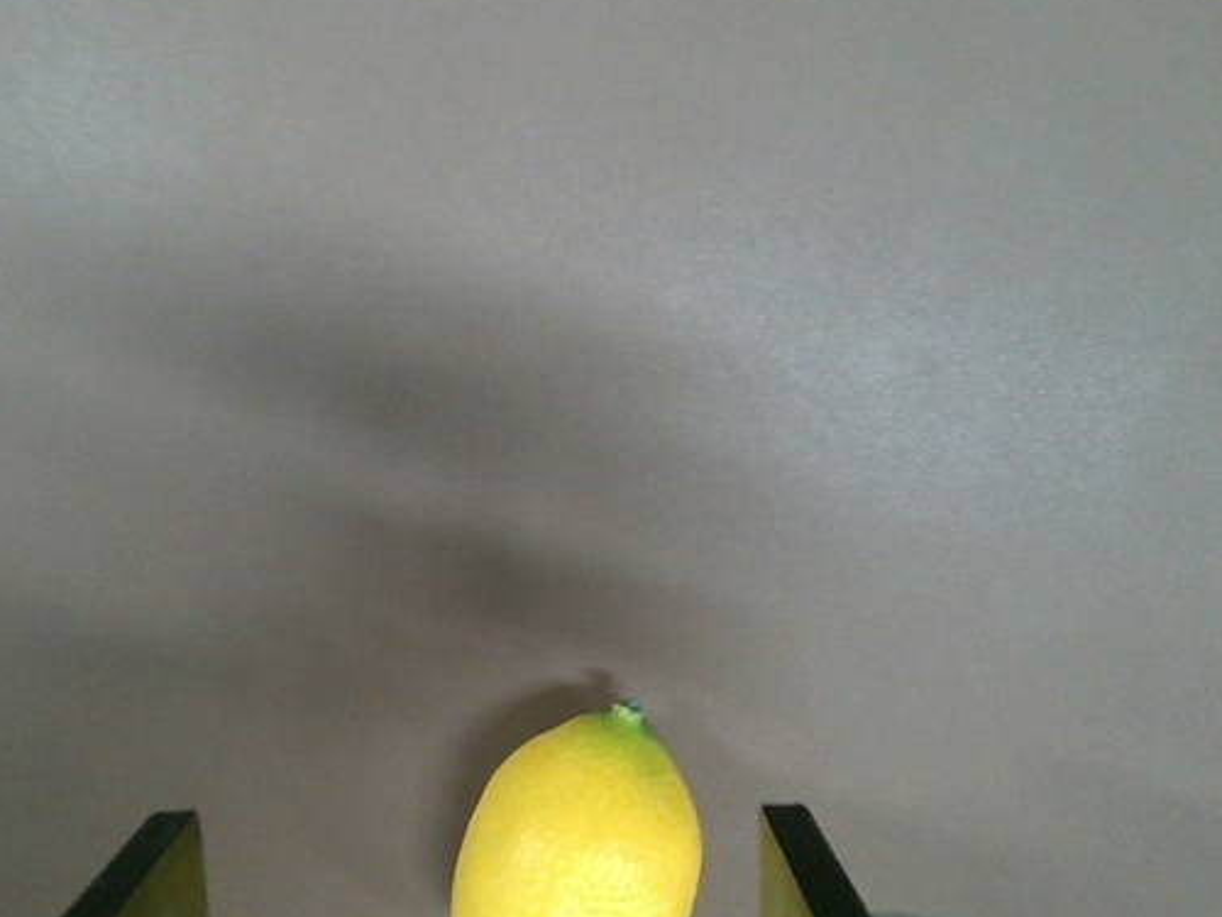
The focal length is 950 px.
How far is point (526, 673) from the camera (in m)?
0.273
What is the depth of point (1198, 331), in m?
0.242
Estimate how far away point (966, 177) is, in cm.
24.5
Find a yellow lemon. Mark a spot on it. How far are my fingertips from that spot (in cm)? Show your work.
Where the fingertips would meet: at (484, 820), depth ≈ 16.4 cm
Yellow lemon: at (578, 915), depth ≈ 20.9 cm
Ahead = object depth - fingertip depth = 20.9 - 16.4 = 4.5 cm
Right of the fingertips ≈ 1.8 cm
Down from the fingertips ≈ 3.8 cm
Distance = √(ahead² + right² + down²) = √(4.5² + 1.8² + 3.8²) = 6.2 cm
